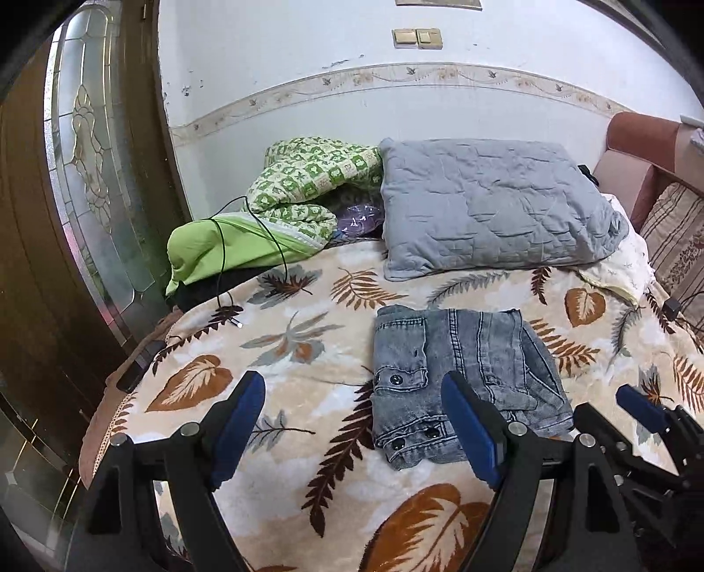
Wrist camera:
(1) does the green checked quilt exceed 10 in in distance from the camera
Solution: Yes
(2) How far does the camera sit from the grey quilted pillow at (489, 211), in inches?
Solution: 19.5 in
(3) Check whether the camera can see a leaf-patterned blanket.
Solution: Yes
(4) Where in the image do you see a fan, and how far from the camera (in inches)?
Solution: Not in this picture
